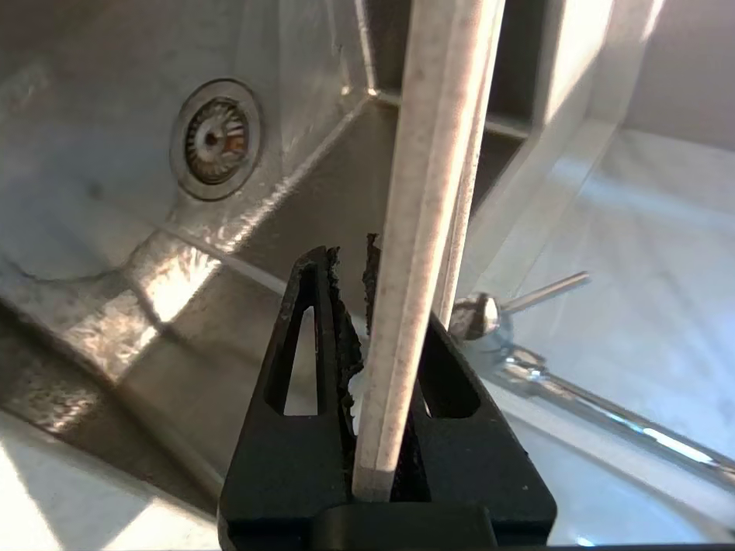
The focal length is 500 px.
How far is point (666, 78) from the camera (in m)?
0.578
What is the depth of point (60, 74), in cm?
34.0
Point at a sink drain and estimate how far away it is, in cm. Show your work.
Location: (217, 126)
Edges: (208, 199), (224, 80)
Span in the image = √((224 - 208)² + (199 - 80)²) = 120 px
True span ≈ 11.2 cm
Distance = focal length · true span / span in the image = 500 · 11.2 / 120 = 46.7 cm
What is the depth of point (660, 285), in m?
0.519
